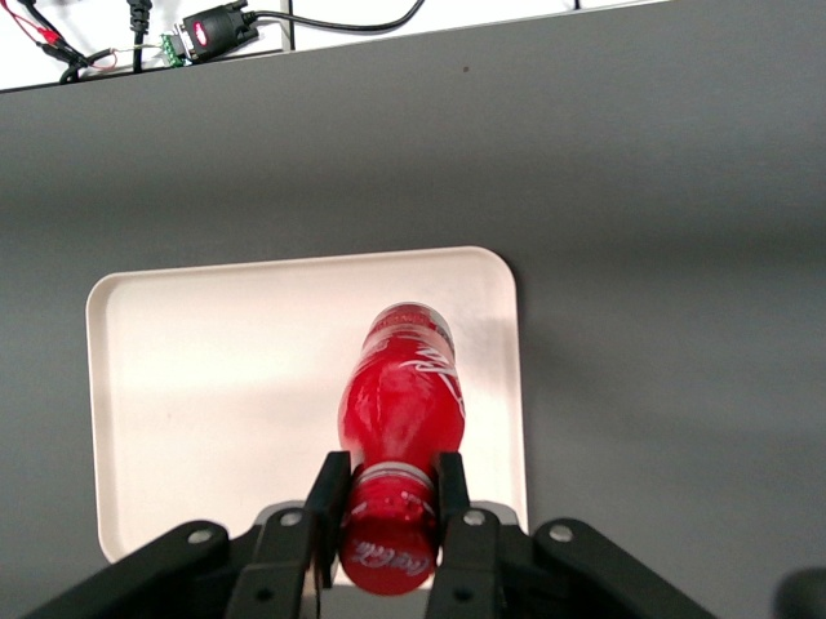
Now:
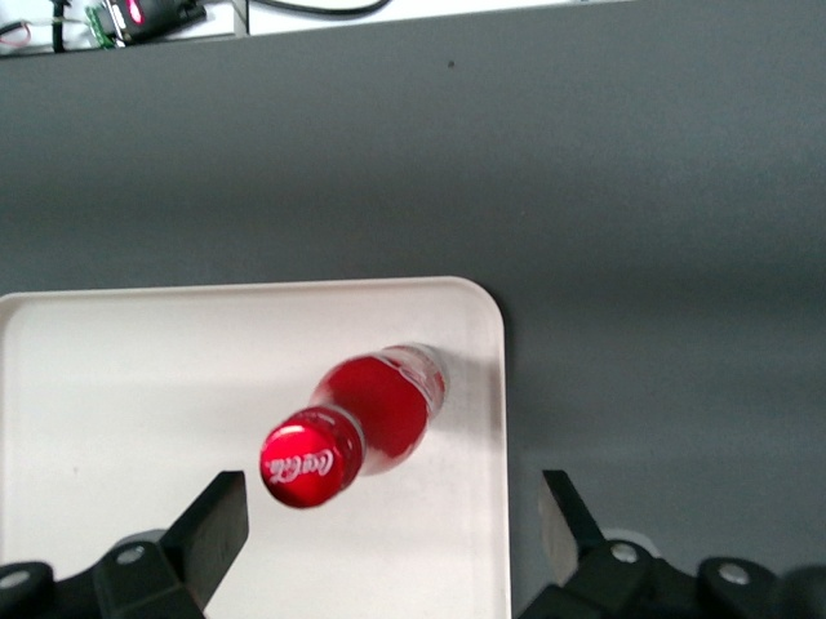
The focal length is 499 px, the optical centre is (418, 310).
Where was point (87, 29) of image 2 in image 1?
[161, 51]
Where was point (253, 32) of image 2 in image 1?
[298, 48]
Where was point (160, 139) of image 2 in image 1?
[225, 141]
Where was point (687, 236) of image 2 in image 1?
[666, 206]
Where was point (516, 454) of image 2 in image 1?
[529, 391]
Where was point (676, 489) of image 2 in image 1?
[661, 415]
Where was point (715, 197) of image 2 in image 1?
[690, 173]
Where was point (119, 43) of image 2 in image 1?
[187, 62]
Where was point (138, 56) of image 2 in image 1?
[202, 72]
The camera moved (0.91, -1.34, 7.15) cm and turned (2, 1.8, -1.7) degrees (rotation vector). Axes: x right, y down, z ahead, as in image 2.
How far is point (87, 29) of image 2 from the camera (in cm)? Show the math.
Match in image 1: (161, 51)
Lens distortion: small
With the camera's turn undone = (161, 51) rotated by (-2, -1.8, 1.7) degrees = (153, 61)
Parallax in x = 153 - 87 = 66 px
Pixels from centre = 153 - 418 = -265 px
Depth = (focal length × move right - pixels from centre × move ahead) / parallax = (499 × 0.91 - (-265) × 7.15) / 66 = (454.09 - (-1894.75)) / 66 = 2348.84 / 66 = 35.6 cm
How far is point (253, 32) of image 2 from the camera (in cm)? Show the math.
Match in image 1: (298, 48)
Lens distortion: small
With the camera's turn undone = (298, 48) rotated by (-2, -1.8, 1.7) degrees = (291, 64)
Parallax in x = 291 - 253 = 38 px
Pixels from centre = 291 - 418 = -127 px
Depth = (focal length × move right - pixels from centre × move ahead) / parallax = (499 × 0.91 - (-127) × 7.15) / 38 = (454.09 - (-908.05)) / 38 = 1362.14 / 38 = 35.8 cm
